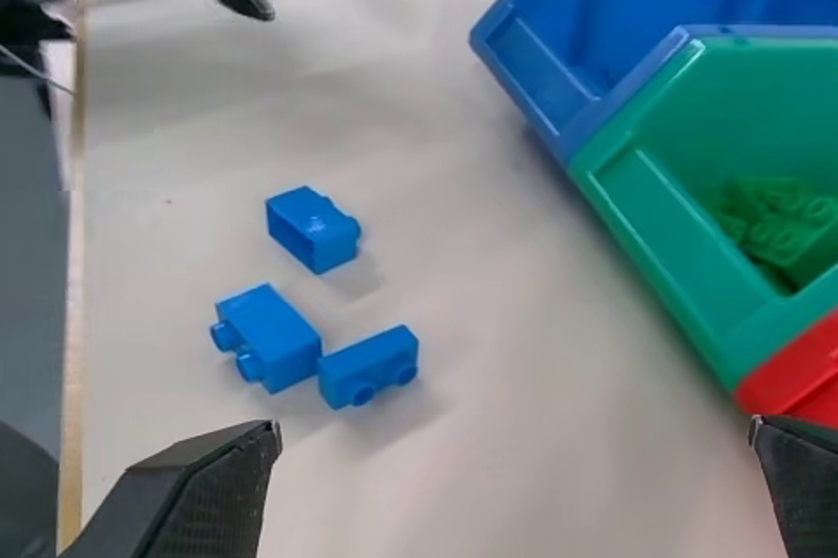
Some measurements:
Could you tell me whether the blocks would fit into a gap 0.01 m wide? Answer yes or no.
no
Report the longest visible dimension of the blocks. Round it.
I'd guess 0.04 m.
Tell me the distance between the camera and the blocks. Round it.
It's 0.25 m away.
